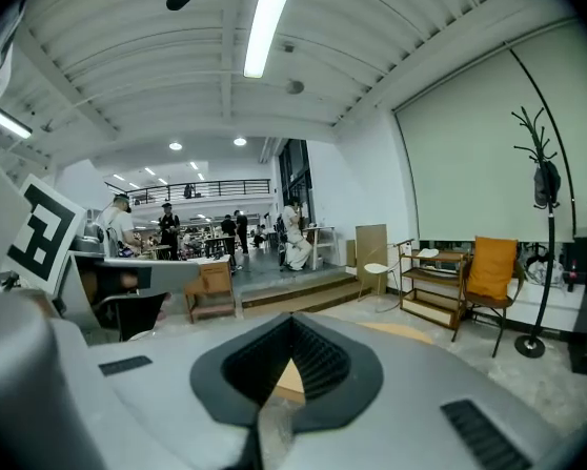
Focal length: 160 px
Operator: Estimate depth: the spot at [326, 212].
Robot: Somewhere near 138.3in.
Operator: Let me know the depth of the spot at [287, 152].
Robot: The depth is 185.7in.
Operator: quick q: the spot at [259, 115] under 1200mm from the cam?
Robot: nope
